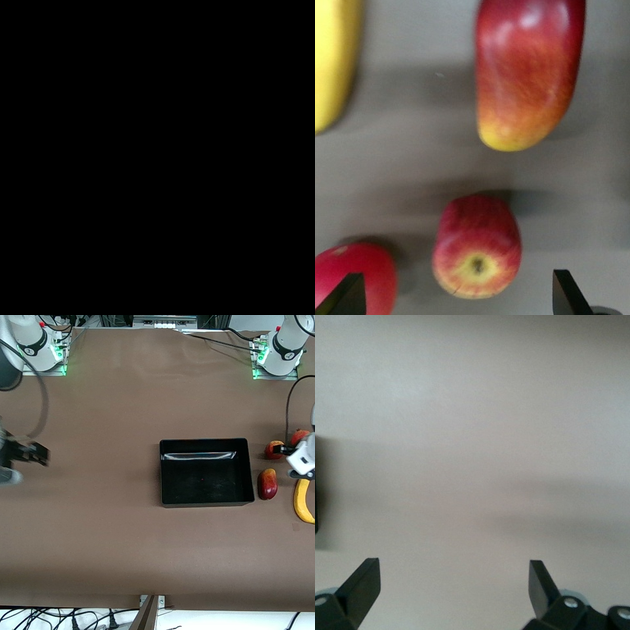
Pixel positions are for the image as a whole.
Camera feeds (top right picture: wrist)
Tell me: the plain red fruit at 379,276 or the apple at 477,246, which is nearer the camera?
apple
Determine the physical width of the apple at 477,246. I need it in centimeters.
6.2
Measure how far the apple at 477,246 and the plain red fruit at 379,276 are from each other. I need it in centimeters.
9.6
